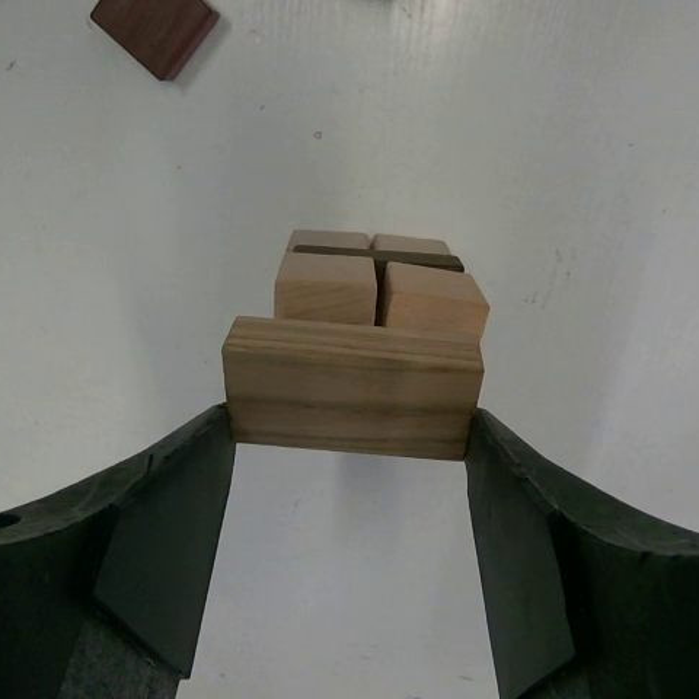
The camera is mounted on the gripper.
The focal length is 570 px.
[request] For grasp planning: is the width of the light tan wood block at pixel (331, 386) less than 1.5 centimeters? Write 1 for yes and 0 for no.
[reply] 0
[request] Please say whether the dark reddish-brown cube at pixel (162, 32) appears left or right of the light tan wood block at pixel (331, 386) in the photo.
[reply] Left.
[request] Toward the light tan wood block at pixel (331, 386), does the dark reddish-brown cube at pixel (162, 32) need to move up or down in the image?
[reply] Down.
